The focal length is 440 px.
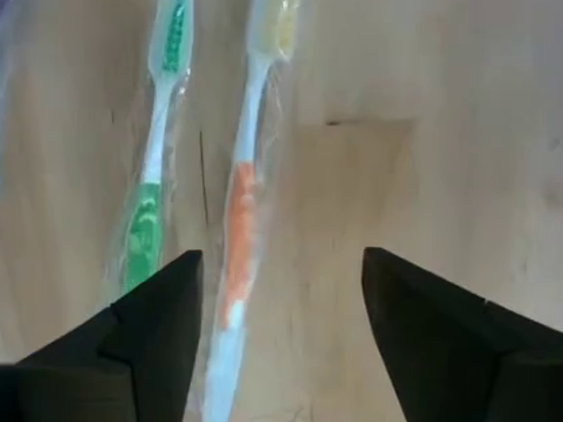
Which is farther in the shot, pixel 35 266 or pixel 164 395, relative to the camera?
pixel 35 266

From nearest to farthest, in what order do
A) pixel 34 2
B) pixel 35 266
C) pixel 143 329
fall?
pixel 143 329 < pixel 34 2 < pixel 35 266

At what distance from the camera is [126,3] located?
5.40 inches

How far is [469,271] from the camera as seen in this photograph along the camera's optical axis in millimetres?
176

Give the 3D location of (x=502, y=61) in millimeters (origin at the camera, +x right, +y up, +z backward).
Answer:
(78, 53, -159)

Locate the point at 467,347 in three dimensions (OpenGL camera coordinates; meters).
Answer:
(0.028, -0.021, -0.069)

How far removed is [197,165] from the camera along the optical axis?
0.153 m

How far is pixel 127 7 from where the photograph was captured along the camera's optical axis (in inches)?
5.42

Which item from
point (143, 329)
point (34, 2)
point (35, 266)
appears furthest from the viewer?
point (35, 266)

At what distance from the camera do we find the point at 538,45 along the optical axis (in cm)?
16.0

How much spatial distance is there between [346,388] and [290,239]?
0.071 metres

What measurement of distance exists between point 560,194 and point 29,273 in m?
0.201

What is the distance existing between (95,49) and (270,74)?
59 mm

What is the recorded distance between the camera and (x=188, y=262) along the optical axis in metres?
0.095

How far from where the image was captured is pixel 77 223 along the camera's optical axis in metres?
0.152

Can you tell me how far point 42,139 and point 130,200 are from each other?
0.036 m

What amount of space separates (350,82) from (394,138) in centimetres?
2.6

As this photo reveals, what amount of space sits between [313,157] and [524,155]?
79 millimetres

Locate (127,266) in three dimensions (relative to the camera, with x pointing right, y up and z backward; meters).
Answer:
(-0.056, -0.020, -0.157)

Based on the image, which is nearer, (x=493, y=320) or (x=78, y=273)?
(x=493, y=320)

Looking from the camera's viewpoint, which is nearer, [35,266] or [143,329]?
[143,329]

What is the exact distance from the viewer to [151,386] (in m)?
0.064

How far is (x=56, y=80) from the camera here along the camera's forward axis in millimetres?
139
